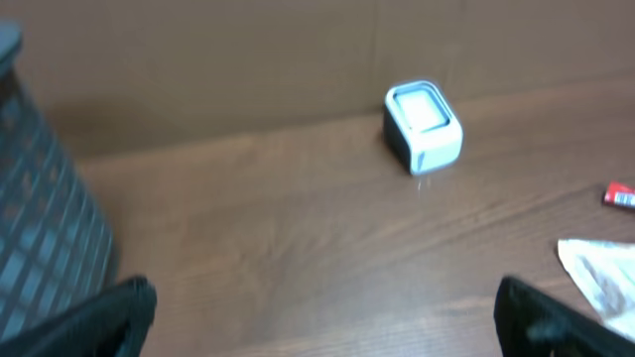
Compared with the fingertips, the white barcode scanner sits off to the side by 0.156 metres right.
The approach-axis offset between the TCP and the white barcode scanner is 0.402 metres.
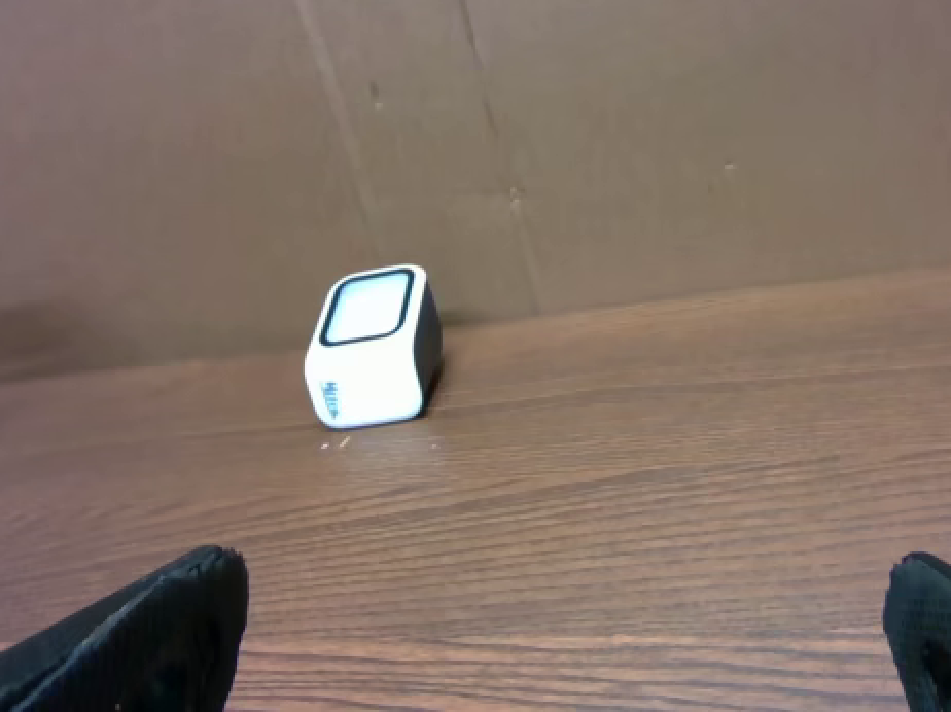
Compared with the fingertips, the scanner sits off to the side by 0.153 metres left.
The approach-axis offset between the TCP and the scanner is 0.391 metres.
